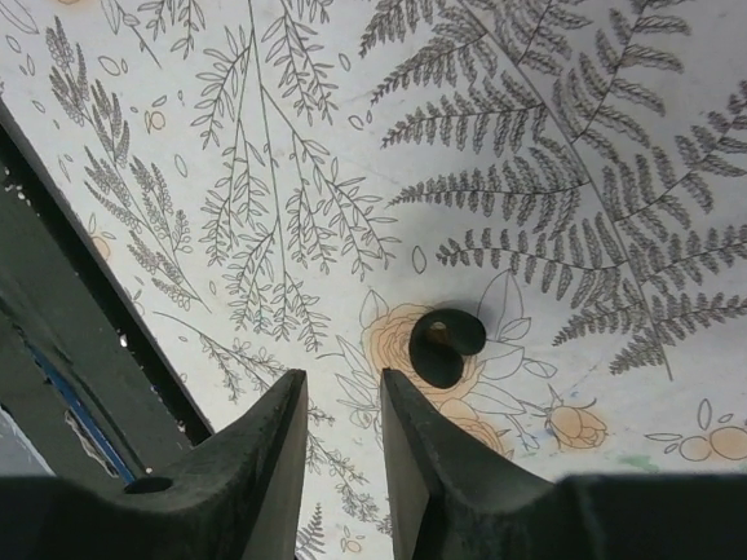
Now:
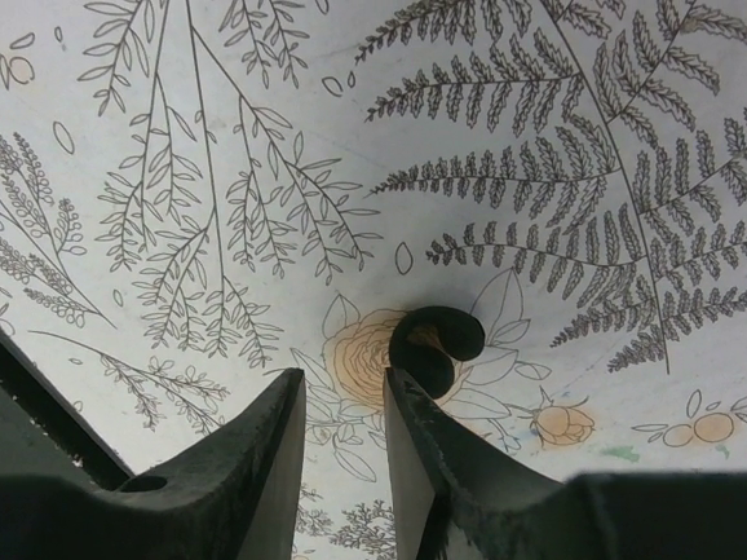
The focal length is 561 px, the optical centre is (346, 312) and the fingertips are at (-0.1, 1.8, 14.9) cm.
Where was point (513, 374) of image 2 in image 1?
[522, 370]
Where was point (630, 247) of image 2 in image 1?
[610, 252]
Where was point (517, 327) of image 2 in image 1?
[520, 325]
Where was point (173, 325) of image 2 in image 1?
[250, 311]
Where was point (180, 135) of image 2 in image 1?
[254, 162]
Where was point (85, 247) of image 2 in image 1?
[192, 247]
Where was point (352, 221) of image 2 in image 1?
[377, 228]
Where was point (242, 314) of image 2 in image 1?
[299, 304]
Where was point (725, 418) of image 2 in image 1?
[742, 433]
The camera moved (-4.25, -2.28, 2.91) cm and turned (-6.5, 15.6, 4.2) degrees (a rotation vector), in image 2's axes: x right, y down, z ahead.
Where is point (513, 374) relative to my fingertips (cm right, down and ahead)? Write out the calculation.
In image 1: (522, 370)
Lens distortion: small
With the camera's turn undone = (522, 370) rotated by (6.5, -15.6, -4.2) degrees = (365, 298)
Shift in x = 365 - 513 = -148 px
Pixels from centre = 365 - 346 = 19 px
Depth = (focal length × move right - pixels from centre × move ahead) / shift = (561 × (-4.25) - 19 × 2.91) / (-148) = (-2384.25 - 55.29) / (-148) = -2439.54 / (-148) = 16.5 cm
Right of the camera = (x - centre x) × depth / focal length = (513 - 346) × 16.5 / 561 = 4.9 cm
Down from the camera = (y - centre y) × depth / focal length = (374 - 312) × 16.5 / 561 = 1.8 cm
From the fingertips = (right, down, depth) - fingertips = (4.9, 1.8, 16.5) - (-0.1, 1.8, 14.9) = (5.0, 0.0, 1.6) cm
Between the fingers? maybe
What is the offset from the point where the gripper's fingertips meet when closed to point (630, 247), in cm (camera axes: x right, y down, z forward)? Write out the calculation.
In image 1: (610, 252)
Lens distortion: small
With the camera's turn undone = (610, 252) rotated by (6.5, -15.6, -4.2) degrees = (437, 181)
Shift in x = 437 - 630 = -193 px
Pixels from centre = 437 - 346 = 91 px
Depth = (focal length × move right - pixels from centre × move ahead) / shift = (561 × (-4.25) - 91 × 2.91) / (-193) = (-2384.25 - 264.81) / (-193) = -2649.06 / (-193) = 13.7 cm
Right of the camera = (x - centre x) × depth / focal length = (630 - 346) × 13.7 / 561 = 6.9 cm
Down from the camera = (y - centre y) × depth / focal length = (247 - 312) × 13.7 / 561 = -1.6 cm
From the fingertips = (right, down, depth) - fingertips = (6.9, -1.6, 13.7) - (-0.1, 1.8, 14.9) = (7.0, -3.4, -1.2) cm
Between the fingers? no
